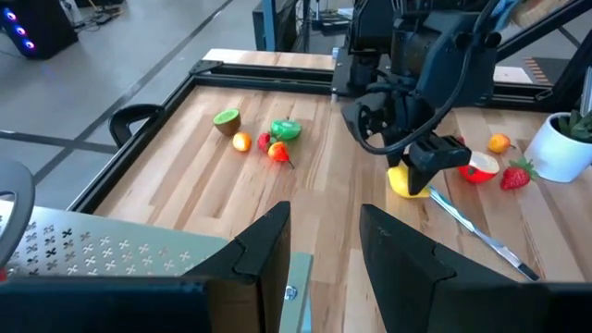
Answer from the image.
If a person looks straight into the lens, is the kiwi on their left side relative to the small red strawberry at (519, 174)?
no
If this picture were rotated 180 degrees, would the small red strawberry at (519, 174) end up to the left or right of the kiwi?
left
